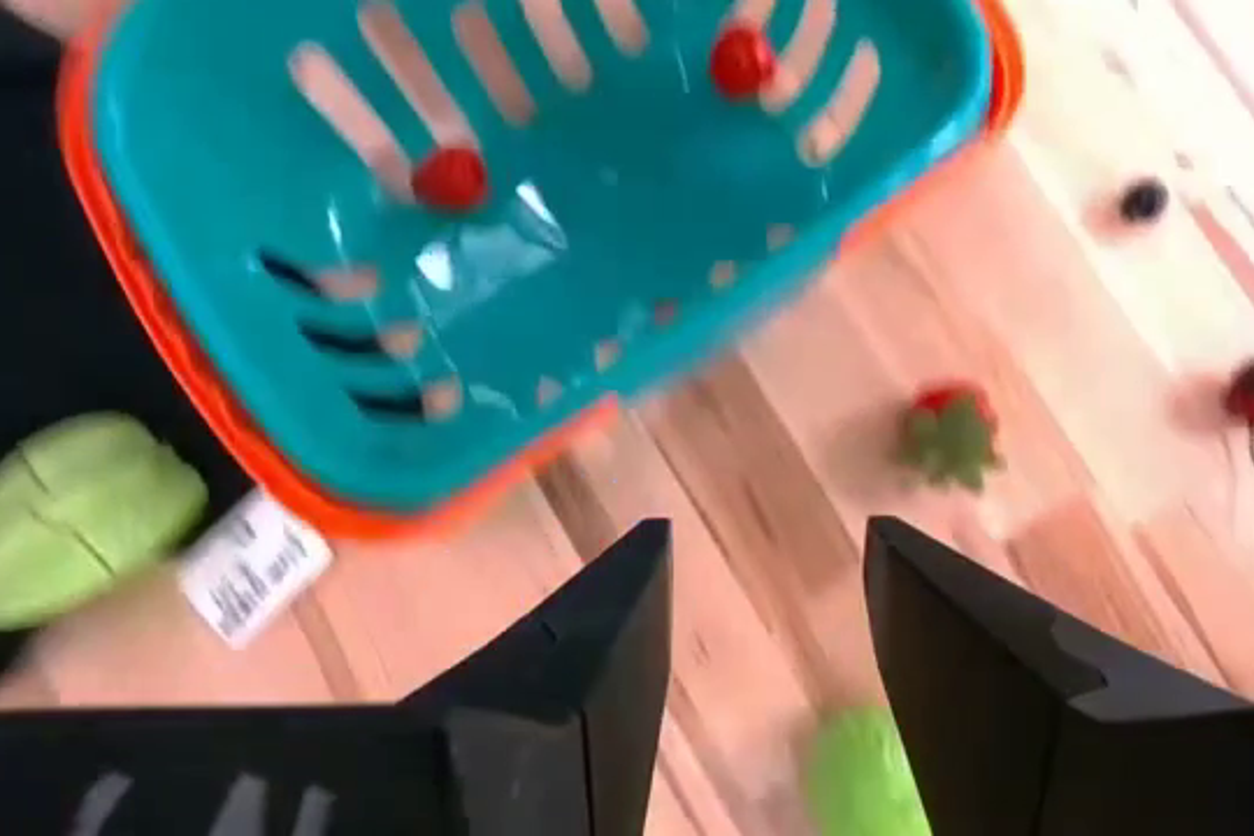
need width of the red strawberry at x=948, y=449 3.0 cm.
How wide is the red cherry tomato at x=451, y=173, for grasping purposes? 2.7 cm.
